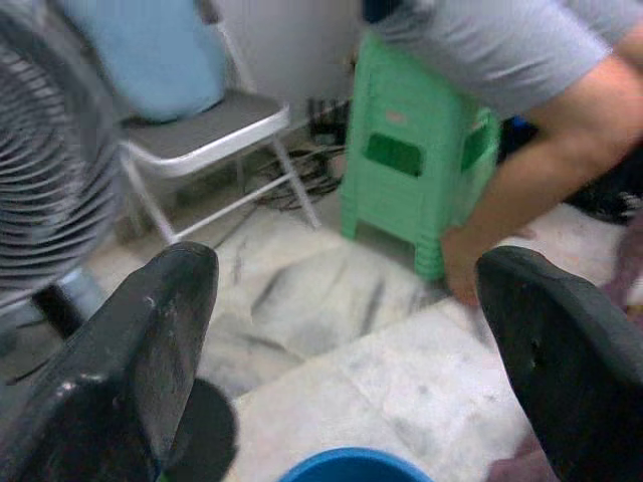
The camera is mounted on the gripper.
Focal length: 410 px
estimated depth of pixel (456, 360) = 88 centimeters
measured depth of pixel (617, 247) = 105 centimeters
spatial distance pixel (161, 132) to pixel (106, 228) = 60 centimeters
pixel (188, 295)–pixel (141, 43) distance = 100 centimeters
nearer item, pixel (547, 181) vs pixel (161, 132) = pixel (547, 181)
direct distance pixel (617, 247)–pixel (547, 181) = 57 centimeters
distance to pixel (141, 43) minus distance to pixel (106, 228) = 50 centimeters
